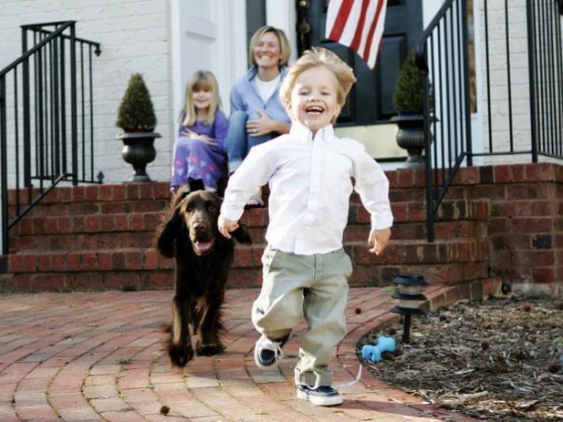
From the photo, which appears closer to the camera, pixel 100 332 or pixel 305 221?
pixel 305 221

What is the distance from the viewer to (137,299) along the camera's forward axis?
5981mm

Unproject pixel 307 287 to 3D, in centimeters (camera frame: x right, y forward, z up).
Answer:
(8, 327, -24)

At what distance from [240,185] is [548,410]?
46.0 inches

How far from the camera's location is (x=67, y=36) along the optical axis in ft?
25.1

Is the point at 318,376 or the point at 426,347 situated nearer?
the point at 318,376

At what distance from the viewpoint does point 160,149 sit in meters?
7.81

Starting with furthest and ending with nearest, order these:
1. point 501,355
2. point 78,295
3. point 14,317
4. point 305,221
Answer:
1. point 78,295
2. point 14,317
3. point 501,355
4. point 305,221

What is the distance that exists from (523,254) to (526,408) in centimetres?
309

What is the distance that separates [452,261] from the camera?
577cm

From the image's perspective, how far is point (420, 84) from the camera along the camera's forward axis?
655 centimetres

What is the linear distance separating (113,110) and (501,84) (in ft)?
9.51

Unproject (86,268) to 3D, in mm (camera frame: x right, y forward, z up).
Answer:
(-1238, 6686, -364)

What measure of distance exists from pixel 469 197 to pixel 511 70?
1205 mm

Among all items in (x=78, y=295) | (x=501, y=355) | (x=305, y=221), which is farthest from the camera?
(x=78, y=295)

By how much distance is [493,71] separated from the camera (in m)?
7.10

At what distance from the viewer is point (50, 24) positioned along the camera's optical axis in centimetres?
761

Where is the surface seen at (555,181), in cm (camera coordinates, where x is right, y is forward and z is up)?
(161, 616, 17)

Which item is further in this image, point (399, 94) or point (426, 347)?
point (399, 94)

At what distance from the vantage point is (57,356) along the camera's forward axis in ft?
13.6

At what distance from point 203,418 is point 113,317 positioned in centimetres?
219

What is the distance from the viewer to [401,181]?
6.33 m

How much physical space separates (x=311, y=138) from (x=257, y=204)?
3.23 meters
